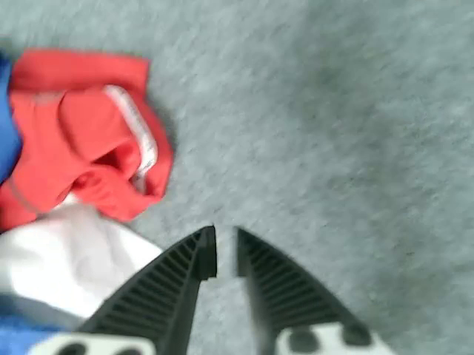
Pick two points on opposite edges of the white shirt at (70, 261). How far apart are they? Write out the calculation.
Physical size ~ 7.3 cm
Edge pixels: (46, 303), (98, 214)
Size in the image = sqrt((98 - 46)**2 + (303 - 214)**2) = 103 px
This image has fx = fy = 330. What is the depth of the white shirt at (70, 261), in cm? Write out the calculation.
Depth = focal length * physical size / size in the image = 330 * 7.3 / 103 = 23.4 cm
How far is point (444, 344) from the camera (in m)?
0.257
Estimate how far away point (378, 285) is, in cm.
25.9
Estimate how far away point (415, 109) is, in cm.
24.8
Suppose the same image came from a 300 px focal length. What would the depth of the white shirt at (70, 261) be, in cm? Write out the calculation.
Depth = focal length * physical size / size in the image = 300 * 7.3 / 103 = 21.3 cm
